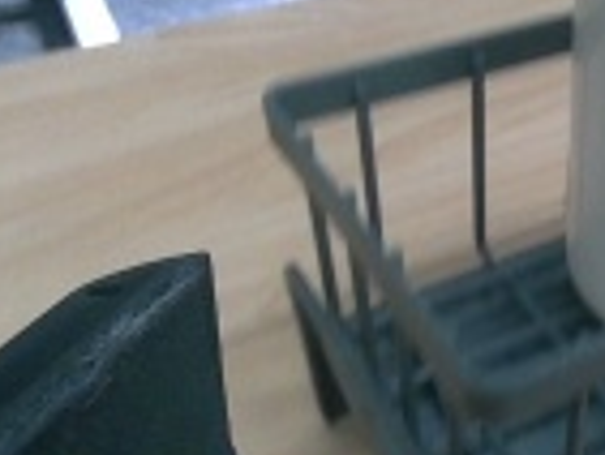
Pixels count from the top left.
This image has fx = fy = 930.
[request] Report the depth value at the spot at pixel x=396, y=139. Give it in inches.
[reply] 14.0 in
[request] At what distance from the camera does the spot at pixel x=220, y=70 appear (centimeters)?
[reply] 40.6 cm
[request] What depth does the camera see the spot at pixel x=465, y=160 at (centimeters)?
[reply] 34.0 cm
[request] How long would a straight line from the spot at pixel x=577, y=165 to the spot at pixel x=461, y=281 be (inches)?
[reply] 1.9 in
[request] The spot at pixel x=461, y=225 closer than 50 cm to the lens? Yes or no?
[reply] yes
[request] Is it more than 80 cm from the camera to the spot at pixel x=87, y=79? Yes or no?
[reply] no
